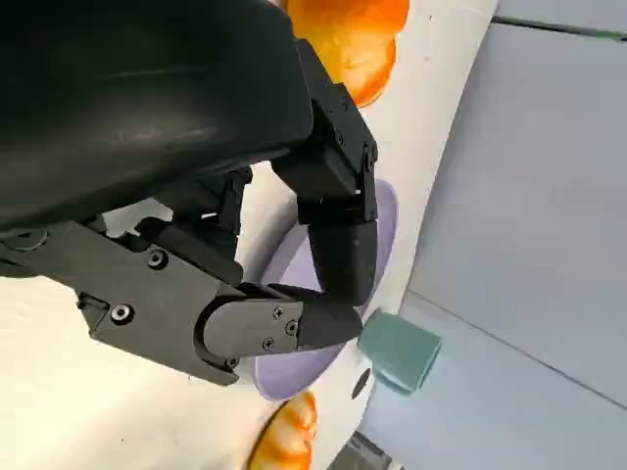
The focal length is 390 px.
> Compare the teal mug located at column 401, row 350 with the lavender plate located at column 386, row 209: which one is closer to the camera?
Looks like the lavender plate.
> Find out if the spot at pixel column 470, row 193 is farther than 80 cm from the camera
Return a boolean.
false
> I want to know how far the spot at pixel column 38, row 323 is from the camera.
Its depth is about 15.2 cm.
